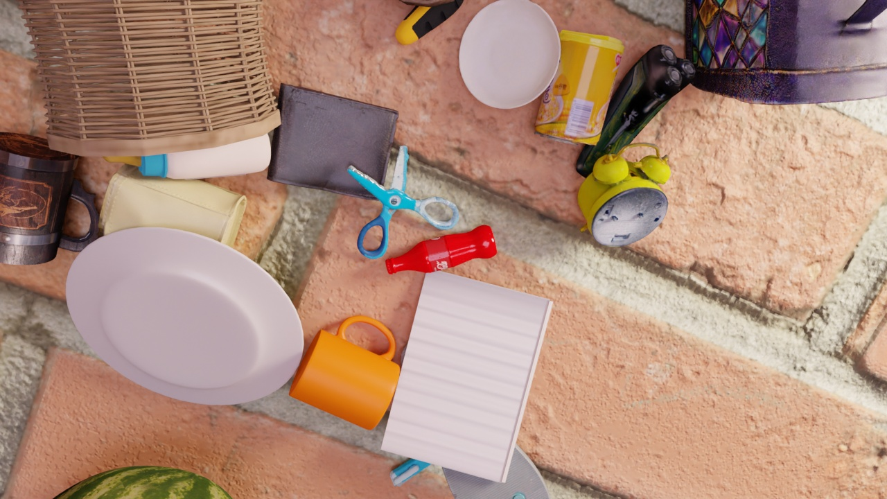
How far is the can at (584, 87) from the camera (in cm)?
63.4
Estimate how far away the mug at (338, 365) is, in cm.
69.8
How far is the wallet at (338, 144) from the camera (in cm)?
64.9
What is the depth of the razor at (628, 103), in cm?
64.9
